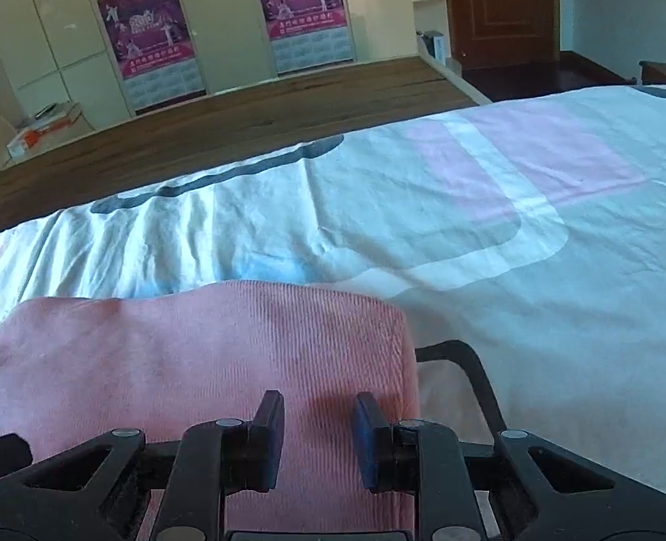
Prompt: Does point [150, 58] appear deeper in the image than the sheet at [570, 245]?
A. No
B. Yes
Response: B

Prompt: From the camera, how far is point [510, 280]?
A. 24.6cm
B. 12.6cm
Response: A

Prompt: Is point [430, 119] more remote from the camera than point [599, 223]?
A. No
B. Yes
Response: B

Prompt: Where along the depth axis is point [204, 121], counting from the camera?
A. 217.3cm
B. 154.5cm
Response: B

Prompt: How far off is point [213, 339] from whoever took this picture?
A. 21.2cm
B. 45.9cm
Response: A

Prompt: how far is it point [510, 280] to the sheet at [570, 245]
A. 7.8cm
B. 5.1cm
Response: B

